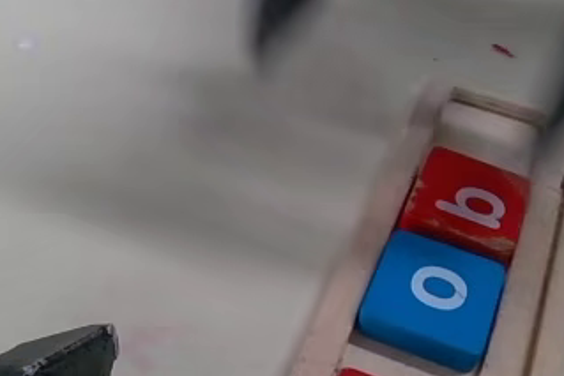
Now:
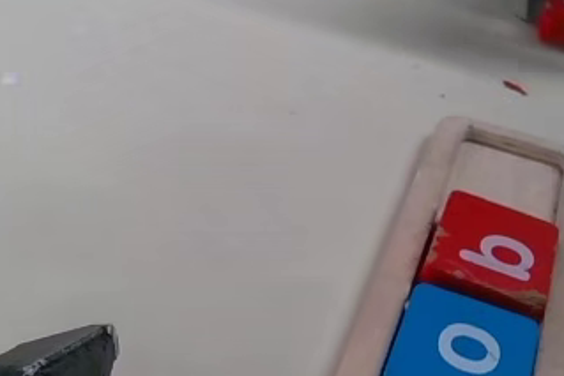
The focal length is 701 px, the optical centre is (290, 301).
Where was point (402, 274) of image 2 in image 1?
[382, 221]
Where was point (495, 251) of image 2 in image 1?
[469, 202]
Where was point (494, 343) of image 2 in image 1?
[462, 283]
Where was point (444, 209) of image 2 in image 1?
[425, 163]
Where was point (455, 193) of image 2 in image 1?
[436, 149]
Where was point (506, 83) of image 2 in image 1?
[495, 47]
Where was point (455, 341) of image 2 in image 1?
[427, 281]
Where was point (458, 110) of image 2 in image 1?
[445, 73]
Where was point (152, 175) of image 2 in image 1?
[158, 132]
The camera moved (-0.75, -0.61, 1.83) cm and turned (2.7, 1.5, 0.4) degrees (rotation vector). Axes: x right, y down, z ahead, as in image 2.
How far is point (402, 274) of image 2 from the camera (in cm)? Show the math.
Same point in image 1: (382, 221)
Lens distortion: small
With the camera's turn undone = (382, 221) rotated by (-2.7, -1.5, -0.4) degrees = (363, 254)
Shift in x = 363 - 402 = -39 px
Pixels from centre = 363 - 290 = 73 px
Depth = (focal length · move right - pixels from centre · move ahead) / shift = (701 · (-0.75) - 73 · 1.83) / (-39) = (-525.75 - 133.59) / (-39) = -659.34 / (-39) = 16.9 cm
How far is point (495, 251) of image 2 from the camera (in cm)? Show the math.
Same point in image 1: (469, 202)
Lens distortion: small
With the camera's turn undone = (469, 202) rotated by (-2.7, -1.5, -0.4) degrees = (448, 235)
Shift in x = 448 - 495 = -47 px
Pixels from centre = 448 - 290 = 158 px
Depth = (focal length · move right - pixels from centre · move ahead) / shift = (701 · (-0.75) - 158 · 1.83) / (-47) = (-525.75 - 289.14) / (-47) = -814.89 / (-47) = 17.3 cm
